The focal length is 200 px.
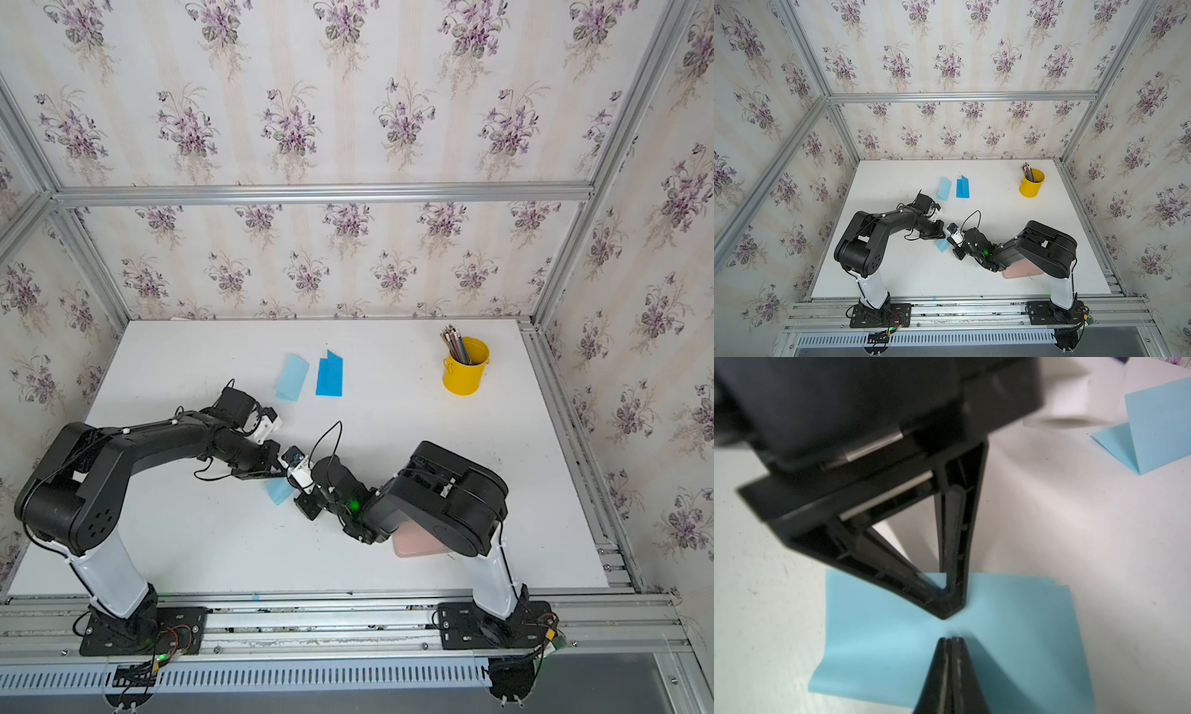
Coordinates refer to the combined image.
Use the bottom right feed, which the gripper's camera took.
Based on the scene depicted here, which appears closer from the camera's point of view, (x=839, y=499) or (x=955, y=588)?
(x=839, y=499)

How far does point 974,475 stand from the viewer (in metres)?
0.07

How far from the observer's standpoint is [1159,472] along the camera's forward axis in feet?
0.58

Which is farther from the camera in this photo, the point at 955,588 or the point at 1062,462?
the point at 1062,462

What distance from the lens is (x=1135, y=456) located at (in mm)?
171

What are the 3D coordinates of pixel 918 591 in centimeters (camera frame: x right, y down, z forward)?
(-1.5, 2.2, 8.5)

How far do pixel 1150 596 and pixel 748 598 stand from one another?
0.755 feet

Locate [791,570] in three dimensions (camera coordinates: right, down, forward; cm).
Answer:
(-9.9, 2.0, 12.0)

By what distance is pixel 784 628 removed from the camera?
0.10 meters

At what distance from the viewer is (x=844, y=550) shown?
2.35 inches

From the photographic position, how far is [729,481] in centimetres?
15.7

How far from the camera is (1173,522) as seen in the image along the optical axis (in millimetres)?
148

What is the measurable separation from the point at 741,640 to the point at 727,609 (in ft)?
0.07

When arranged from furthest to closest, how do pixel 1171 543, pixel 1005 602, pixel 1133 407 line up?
pixel 1133 407, pixel 1171 543, pixel 1005 602

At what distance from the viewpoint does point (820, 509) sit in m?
0.05

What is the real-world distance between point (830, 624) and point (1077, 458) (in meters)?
0.22

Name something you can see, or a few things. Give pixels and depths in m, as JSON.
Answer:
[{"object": "folded pale blue square paper", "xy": [875, 636], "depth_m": 0.103}]

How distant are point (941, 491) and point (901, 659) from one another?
0.08m
